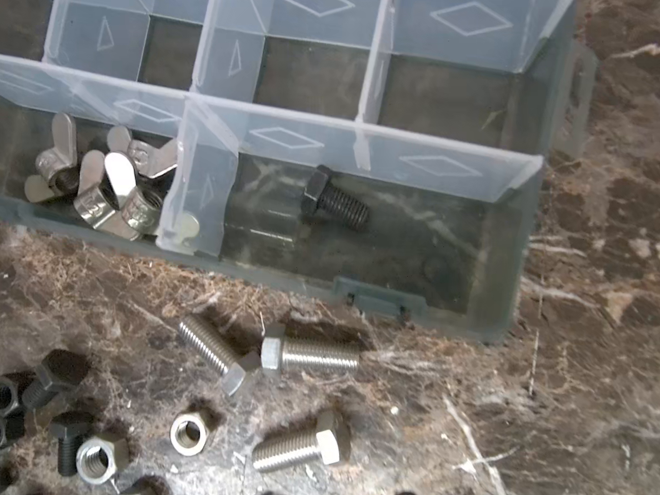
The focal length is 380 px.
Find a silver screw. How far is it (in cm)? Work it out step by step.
Location: (284, 352)
Opposite edges: (262, 346), (358, 347)
Span in pixels = sqrt((358 - 262)**2 + (347 - 346)**2) = 96 px
Actual span ~ 4.9 cm
Distance = focal length * actual span / span in pixels = 380 * 4.9 / 96 = 19.4 cm
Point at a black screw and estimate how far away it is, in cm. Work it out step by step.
Location: (321, 195)
Opposite edges: (305, 188), (365, 204)
Span in pixels = sqrt((365 - 305)**2 + (204 - 188)**2) = 62 px
Actual span ~ 3.1 cm
Distance = focal length * actual span / span in pixels = 380 * 3.1 / 62 = 19.0 cm
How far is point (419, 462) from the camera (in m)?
0.20
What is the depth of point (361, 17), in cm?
18.2
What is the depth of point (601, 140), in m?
0.19
